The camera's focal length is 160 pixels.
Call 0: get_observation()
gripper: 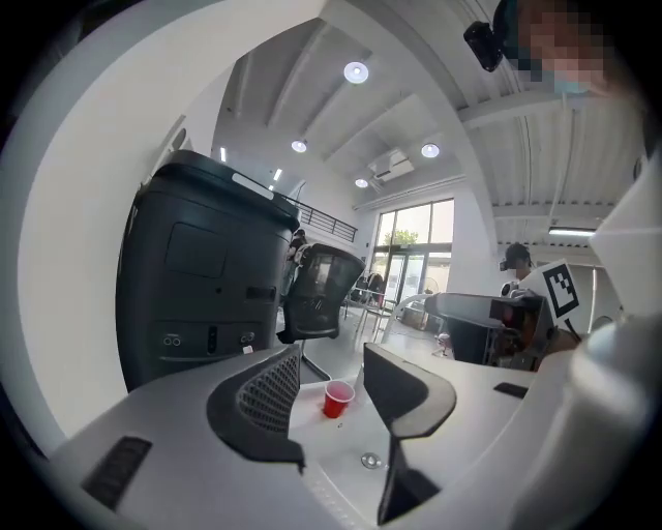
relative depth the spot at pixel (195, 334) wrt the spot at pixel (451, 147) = -9.8 feet
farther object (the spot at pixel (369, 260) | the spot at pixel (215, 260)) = the spot at pixel (369, 260)
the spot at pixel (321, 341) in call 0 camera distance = 6.6 feet
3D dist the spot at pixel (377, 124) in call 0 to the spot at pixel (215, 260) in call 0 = 18.4 feet
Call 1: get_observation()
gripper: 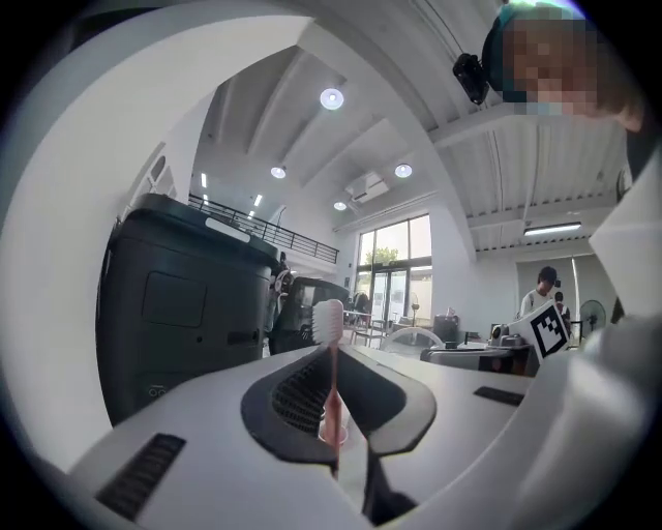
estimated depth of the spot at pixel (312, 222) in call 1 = 22.6 feet
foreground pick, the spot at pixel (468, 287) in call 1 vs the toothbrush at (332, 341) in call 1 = the toothbrush at (332, 341) in call 1
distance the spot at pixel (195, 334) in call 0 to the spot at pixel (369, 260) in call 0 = 21.1 feet
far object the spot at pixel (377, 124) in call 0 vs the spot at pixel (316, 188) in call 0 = the spot at pixel (316, 188) in call 0
